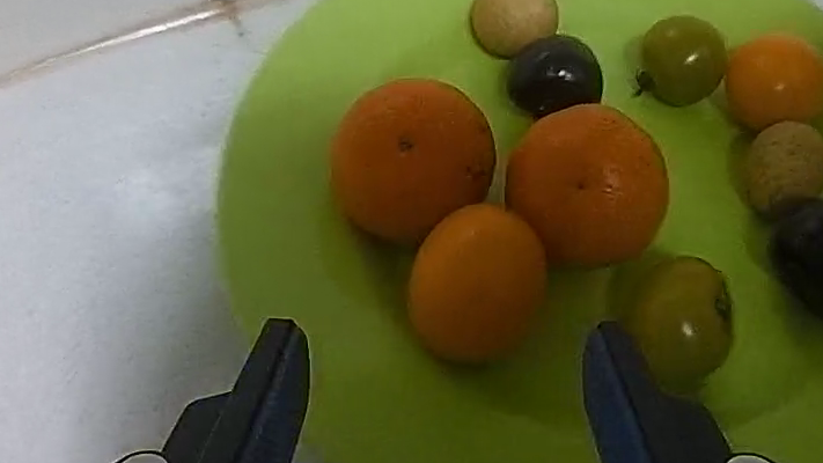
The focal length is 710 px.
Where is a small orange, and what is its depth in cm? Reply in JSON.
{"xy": [475, 281], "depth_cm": 14.4}
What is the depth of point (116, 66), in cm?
23.2
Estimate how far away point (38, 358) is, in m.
0.162
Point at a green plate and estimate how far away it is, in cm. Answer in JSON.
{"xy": [500, 461], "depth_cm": 13.8}
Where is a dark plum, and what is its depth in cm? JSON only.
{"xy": [814, 263], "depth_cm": 15.4}
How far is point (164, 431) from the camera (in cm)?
15.3
